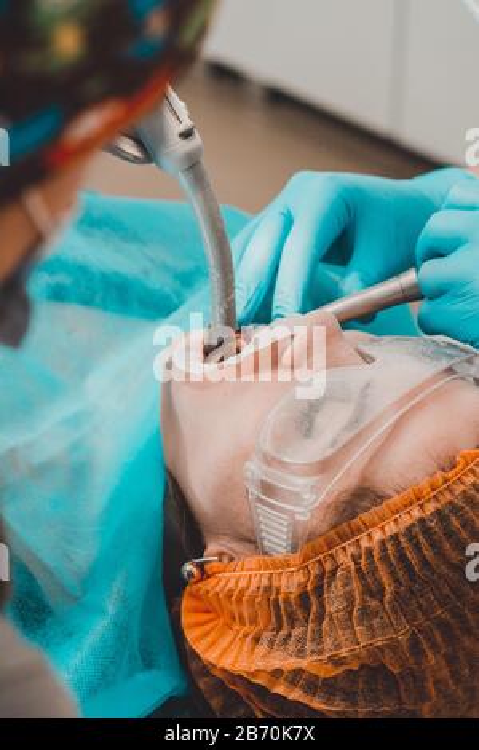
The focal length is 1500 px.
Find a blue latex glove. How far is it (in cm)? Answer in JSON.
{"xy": [332, 236], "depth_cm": 76.7}
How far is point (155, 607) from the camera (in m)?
0.706
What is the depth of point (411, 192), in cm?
79.3
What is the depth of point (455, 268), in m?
0.699
